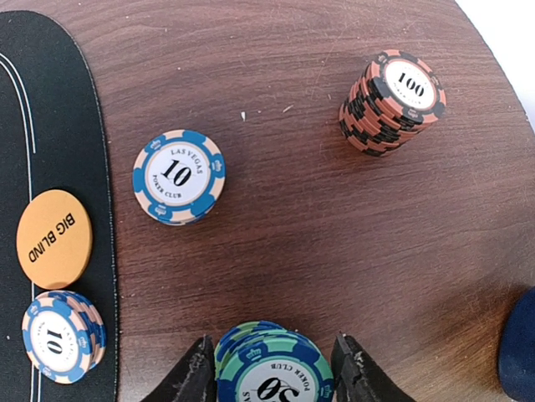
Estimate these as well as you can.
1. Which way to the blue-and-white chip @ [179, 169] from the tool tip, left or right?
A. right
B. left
B.
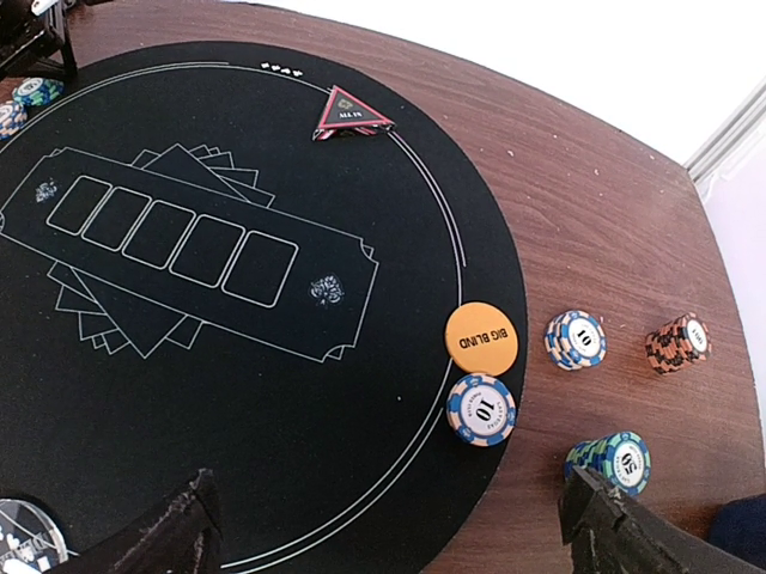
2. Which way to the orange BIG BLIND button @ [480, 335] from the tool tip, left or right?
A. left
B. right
B.
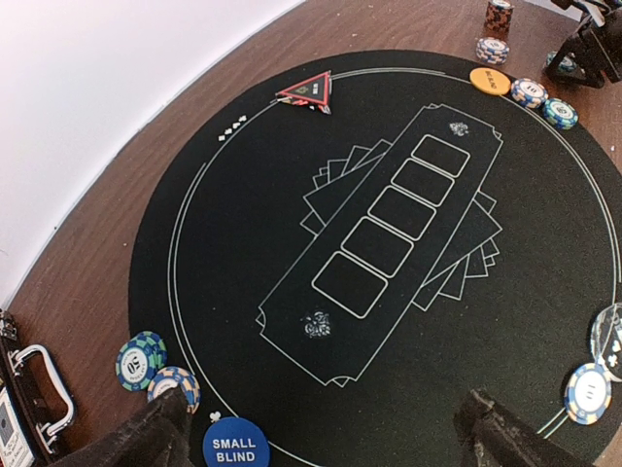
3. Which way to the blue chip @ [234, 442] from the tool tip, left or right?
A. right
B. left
B.
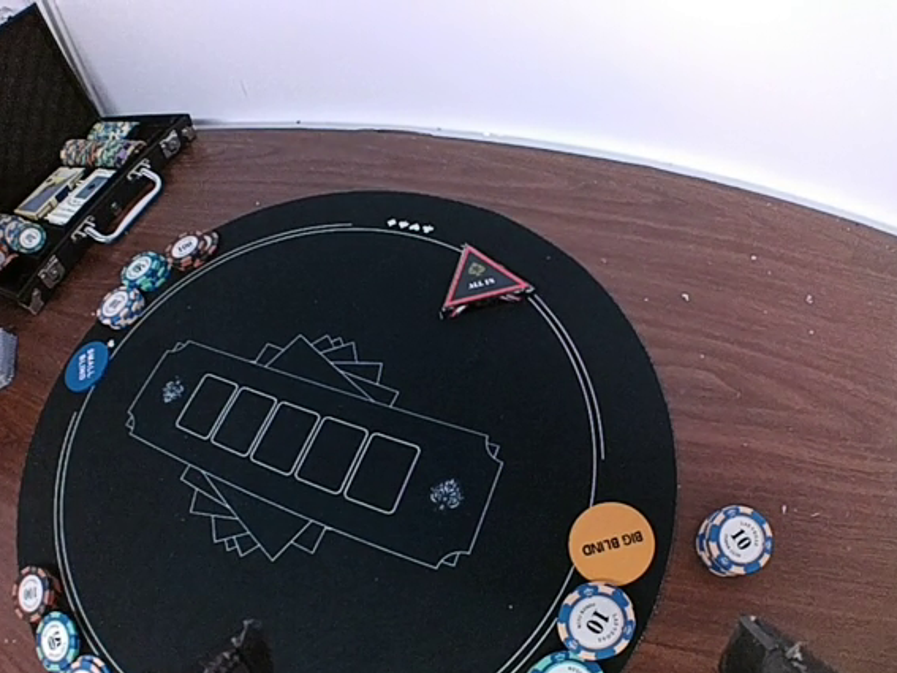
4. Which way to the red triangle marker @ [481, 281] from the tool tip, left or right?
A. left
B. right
A.
